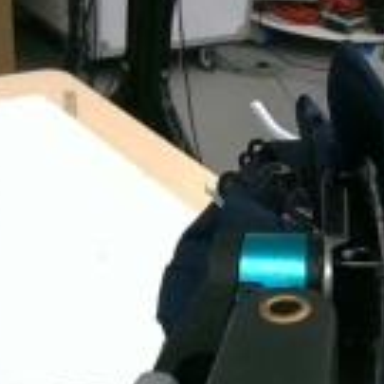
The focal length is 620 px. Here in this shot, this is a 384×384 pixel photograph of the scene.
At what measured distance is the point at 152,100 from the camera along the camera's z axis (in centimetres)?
157.8

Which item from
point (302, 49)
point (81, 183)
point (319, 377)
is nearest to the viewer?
point (319, 377)

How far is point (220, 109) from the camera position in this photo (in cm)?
226.6

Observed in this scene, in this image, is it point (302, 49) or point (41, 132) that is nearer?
point (41, 132)

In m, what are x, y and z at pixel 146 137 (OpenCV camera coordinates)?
(-0.043, -0.057, 0.671)

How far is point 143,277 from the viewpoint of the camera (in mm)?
456

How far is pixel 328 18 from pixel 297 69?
362 millimetres

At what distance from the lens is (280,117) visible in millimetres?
2254

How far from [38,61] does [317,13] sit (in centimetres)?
130.2

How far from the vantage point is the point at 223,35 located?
8.643ft

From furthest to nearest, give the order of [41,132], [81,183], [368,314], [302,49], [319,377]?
[302,49]
[41,132]
[81,183]
[368,314]
[319,377]

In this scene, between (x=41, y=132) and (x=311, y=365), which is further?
(x=41, y=132)

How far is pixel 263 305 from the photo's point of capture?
69 mm

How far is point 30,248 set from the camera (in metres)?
0.48

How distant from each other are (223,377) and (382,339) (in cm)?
3.0

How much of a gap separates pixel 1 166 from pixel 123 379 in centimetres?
26.4

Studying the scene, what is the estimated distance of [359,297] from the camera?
3.09 inches

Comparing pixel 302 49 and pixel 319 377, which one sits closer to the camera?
pixel 319 377

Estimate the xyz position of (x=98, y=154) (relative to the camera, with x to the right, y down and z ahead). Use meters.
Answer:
(-0.082, -0.034, 0.602)

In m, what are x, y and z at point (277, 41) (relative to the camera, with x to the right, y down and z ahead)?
(0.422, -0.738, 3.003)

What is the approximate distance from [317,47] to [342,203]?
9.999ft

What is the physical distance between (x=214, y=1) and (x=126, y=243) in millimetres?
2194

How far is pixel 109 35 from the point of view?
80.67 inches
